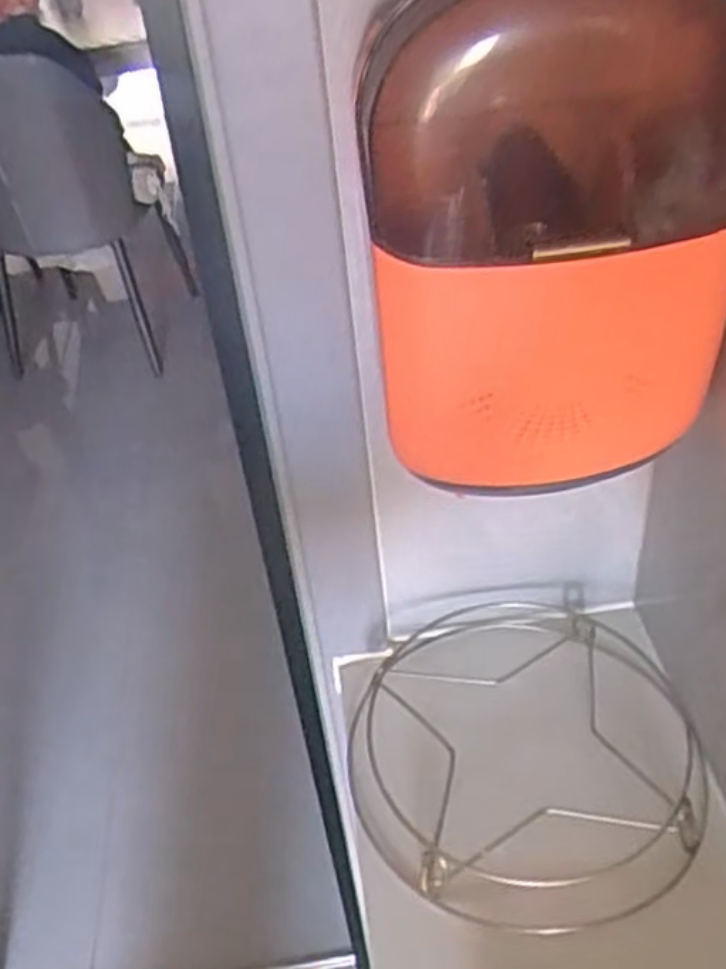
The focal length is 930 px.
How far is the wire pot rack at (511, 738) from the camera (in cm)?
68.1
